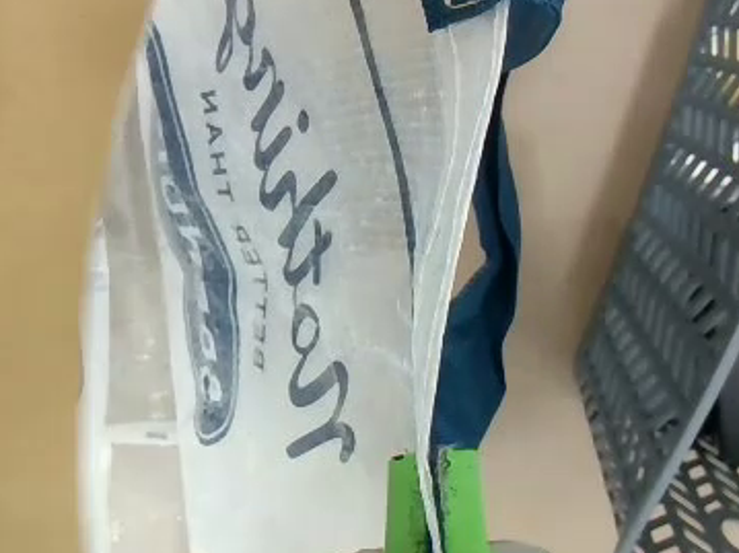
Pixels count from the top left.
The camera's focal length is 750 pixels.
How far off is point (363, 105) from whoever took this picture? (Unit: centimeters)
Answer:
12.3 cm or so.
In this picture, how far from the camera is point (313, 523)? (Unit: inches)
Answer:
Estimated at 6.1 in.
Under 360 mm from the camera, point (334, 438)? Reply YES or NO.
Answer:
YES
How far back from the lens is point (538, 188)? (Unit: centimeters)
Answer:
Point (538, 188) sits about 31.5 cm away.
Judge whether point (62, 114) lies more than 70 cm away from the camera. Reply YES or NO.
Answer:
NO
